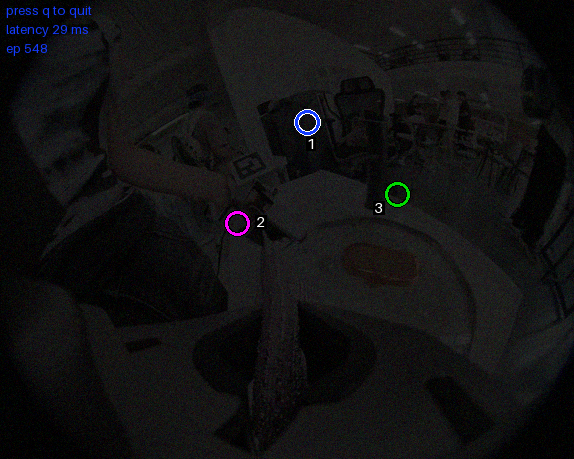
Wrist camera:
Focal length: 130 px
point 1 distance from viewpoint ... 107.0 centimeters
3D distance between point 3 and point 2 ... 151.5 centimeters
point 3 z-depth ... 111.0 centimeters
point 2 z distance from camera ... 22.0 centimeters
